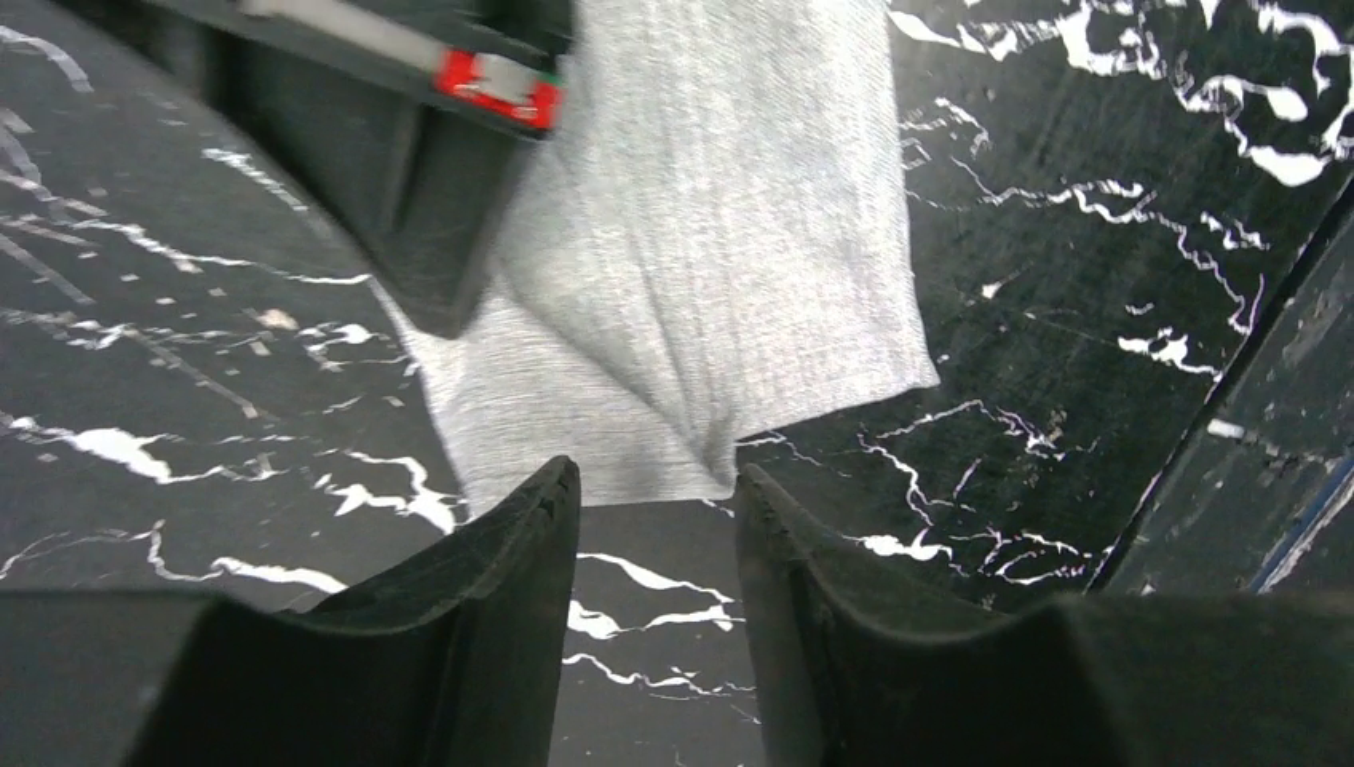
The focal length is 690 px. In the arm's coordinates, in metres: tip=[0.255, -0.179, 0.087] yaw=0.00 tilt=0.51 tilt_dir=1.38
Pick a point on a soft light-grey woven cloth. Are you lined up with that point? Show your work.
Soft light-grey woven cloth: pixel (698, 315)
Where the gripper would land: (633, 371)
Offset right in the image ≈ 0.020 m
Offset up in the image ≈ 0.016 m
Image right, in the arm's axes = (cos(yaw), sin(yaw)) = (cos(0.00), sin(0.00)) = (1.000, 0.000)
Image up, in the arm's axes = (-sin(yaw), cos(yaw)) = (0.000, 1.000)
Move = offset right × image right + offset up × image up = 0.020 × (1.000, 0.000) + 0.016 × (0.000, 1.000) = (0.020, 0.016) m
Goal = tip + move = (0.255, -0.179) + (0.020, 0.016) = (0.275, -0.163) m
Distance to move = √(0.020² + 0.016²) = 0.026 m
Lined up (within 0.02 m)? 0.026 ≥ 0.02, so no
